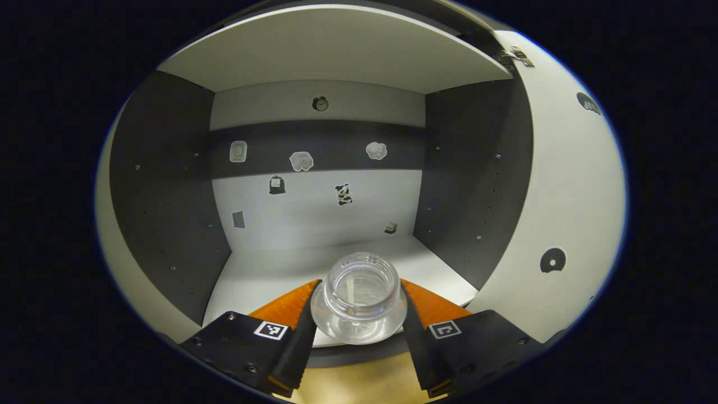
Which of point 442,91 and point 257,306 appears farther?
point 442,91

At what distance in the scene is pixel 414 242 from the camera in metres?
0.451

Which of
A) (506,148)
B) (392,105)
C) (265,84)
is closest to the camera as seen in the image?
(506,148)

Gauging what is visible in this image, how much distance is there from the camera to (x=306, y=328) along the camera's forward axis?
78 millimetres

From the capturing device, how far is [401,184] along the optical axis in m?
0.418

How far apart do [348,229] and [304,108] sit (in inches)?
12.56

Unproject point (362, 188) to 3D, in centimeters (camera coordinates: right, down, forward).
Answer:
(0.8, -4.3, 39.1)

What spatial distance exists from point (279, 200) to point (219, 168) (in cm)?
15.5

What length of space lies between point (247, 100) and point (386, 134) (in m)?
0.308

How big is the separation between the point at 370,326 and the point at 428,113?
458mm

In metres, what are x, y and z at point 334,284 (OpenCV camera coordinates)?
(-0.015, 0.055, 0.101)

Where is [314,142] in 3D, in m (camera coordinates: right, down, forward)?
(-0.085, -0.140, 0.323)

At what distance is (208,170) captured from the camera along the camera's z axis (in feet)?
0.861

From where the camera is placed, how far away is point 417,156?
0.400 m

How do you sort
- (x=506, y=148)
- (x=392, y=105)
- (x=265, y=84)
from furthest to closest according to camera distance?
(x=392, y=105) > (x=265, y=84) > (x=506, y=148)

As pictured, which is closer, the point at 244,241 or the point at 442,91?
the point at 442,91

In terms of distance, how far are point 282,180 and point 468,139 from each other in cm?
36.9

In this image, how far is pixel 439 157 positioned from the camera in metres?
0.354

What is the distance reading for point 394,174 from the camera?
1.317 feet

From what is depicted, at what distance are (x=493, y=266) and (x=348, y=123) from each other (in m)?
0.404

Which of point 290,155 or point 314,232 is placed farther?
point 314,232

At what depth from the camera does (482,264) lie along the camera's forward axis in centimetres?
24.4

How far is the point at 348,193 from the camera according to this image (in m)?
0.385
